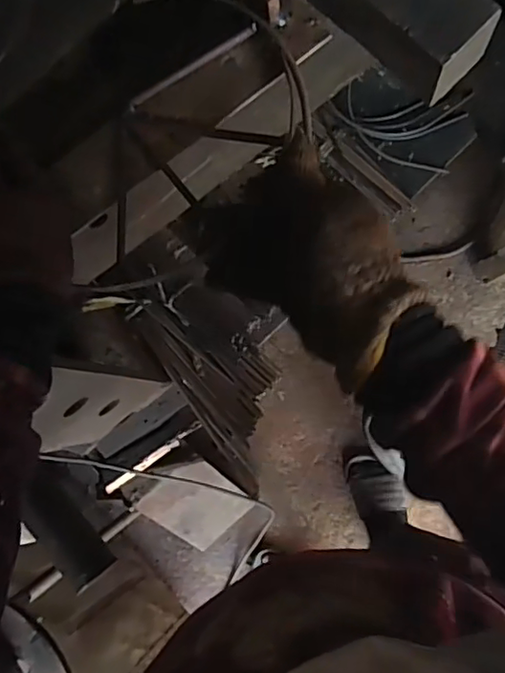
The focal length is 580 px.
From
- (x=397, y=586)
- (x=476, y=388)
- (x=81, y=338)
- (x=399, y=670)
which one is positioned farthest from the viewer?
(x=81, y=338)

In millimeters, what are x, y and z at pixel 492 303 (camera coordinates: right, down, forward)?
(528, -72, 1261)

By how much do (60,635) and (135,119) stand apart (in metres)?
0.783

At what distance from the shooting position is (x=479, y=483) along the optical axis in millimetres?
305

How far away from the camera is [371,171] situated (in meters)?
0.945

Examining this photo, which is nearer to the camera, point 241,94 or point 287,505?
point 241,94

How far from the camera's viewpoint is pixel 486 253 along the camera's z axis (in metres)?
1.279

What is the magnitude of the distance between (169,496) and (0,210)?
2.842 ft

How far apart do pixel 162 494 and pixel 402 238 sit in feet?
2.437

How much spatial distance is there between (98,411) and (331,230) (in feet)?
1.562

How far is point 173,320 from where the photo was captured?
0.938 metres

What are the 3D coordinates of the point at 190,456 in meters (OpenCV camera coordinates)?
(-0.114, 0.225, 1.092)

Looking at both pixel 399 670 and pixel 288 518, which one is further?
pixel 288 518

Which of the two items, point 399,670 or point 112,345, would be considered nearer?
point 399,670

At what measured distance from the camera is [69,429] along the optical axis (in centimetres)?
67.4

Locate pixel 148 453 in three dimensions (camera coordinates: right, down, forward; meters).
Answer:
(-0.194, 0.221, 1.104)

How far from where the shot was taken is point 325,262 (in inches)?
12.26

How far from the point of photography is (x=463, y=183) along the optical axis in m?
1.256

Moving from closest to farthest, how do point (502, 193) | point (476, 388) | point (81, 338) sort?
point (476, 388) < point (81, 338) < point (502, 193)

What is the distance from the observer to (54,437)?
2.122 ft

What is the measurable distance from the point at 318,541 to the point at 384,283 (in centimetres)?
108.2

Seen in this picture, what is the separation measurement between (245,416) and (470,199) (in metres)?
0.739

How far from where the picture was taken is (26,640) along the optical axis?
483 mm
